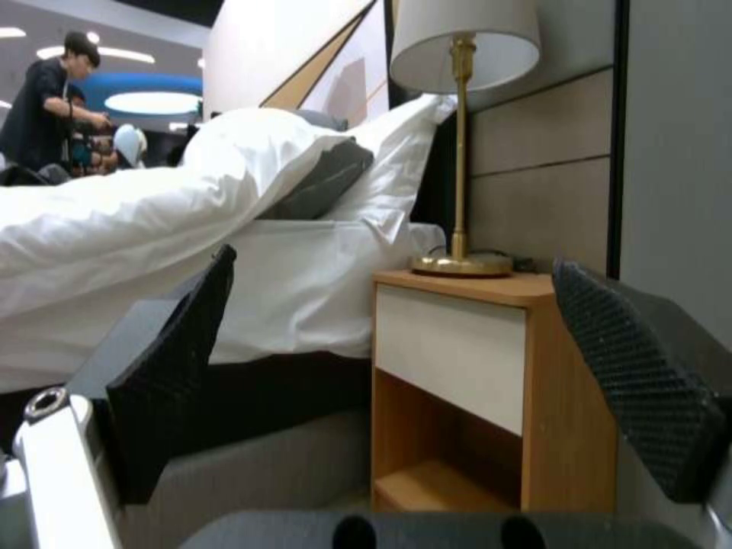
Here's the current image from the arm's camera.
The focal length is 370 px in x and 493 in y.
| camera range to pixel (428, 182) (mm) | 1108 |
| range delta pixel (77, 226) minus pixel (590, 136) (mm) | -192 |
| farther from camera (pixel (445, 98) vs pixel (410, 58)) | pixel (445, 98) |
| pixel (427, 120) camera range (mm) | 1009 |
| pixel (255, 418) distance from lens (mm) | 786 |
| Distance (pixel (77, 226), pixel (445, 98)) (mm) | 851 |
